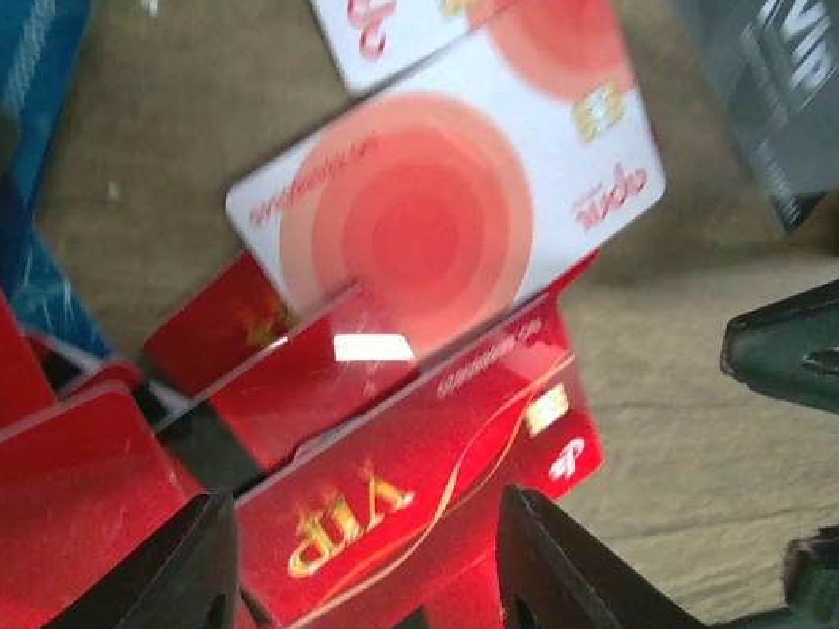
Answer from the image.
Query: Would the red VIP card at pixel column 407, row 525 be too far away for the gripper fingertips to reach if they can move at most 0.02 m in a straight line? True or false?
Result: true
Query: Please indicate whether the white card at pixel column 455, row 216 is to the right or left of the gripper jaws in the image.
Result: right
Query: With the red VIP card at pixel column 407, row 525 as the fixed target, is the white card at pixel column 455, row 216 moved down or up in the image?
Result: down
